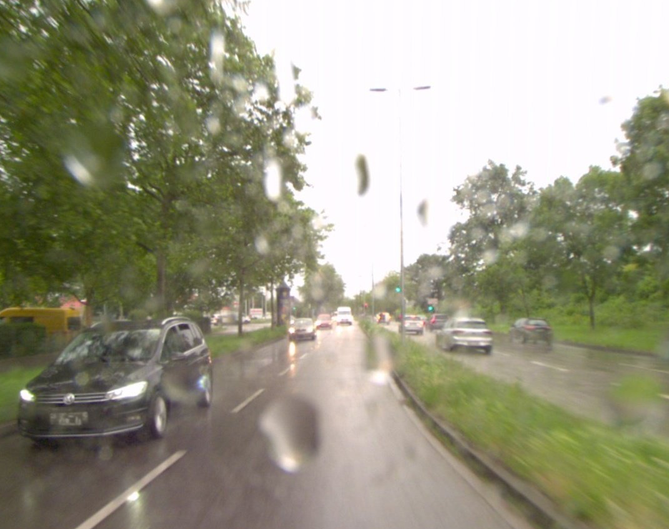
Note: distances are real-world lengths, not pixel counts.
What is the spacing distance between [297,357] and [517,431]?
17.6 m

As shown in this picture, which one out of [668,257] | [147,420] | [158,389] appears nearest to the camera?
[147,420]

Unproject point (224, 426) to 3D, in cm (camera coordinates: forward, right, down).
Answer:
(872, -177, 257)

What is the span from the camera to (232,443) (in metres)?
7.53

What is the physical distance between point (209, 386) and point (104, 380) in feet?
10.7

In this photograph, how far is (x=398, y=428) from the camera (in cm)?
843

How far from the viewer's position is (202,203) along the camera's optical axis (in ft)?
77.9

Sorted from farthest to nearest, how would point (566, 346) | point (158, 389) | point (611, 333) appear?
point (611, 333) → point (566, 346) → point (158, 389)

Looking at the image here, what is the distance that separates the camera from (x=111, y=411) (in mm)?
6655

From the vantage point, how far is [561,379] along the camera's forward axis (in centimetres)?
1484

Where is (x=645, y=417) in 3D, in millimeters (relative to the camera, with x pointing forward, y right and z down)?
(9294, 5018, 2507)

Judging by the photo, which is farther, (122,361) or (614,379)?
(614,379)

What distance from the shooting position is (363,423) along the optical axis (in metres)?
8.92

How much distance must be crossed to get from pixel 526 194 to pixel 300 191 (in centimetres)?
5527

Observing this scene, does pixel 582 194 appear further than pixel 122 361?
Yes

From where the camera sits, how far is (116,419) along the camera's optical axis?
6718 mm

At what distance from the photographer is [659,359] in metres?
22.7

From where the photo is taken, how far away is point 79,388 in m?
6.74

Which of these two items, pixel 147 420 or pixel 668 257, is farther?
pixel 668 257

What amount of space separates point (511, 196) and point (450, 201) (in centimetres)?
944

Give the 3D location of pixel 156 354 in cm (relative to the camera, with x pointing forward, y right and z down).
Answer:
(878, -285, 143)

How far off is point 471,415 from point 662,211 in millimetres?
22828

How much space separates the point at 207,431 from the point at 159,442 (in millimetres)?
1283
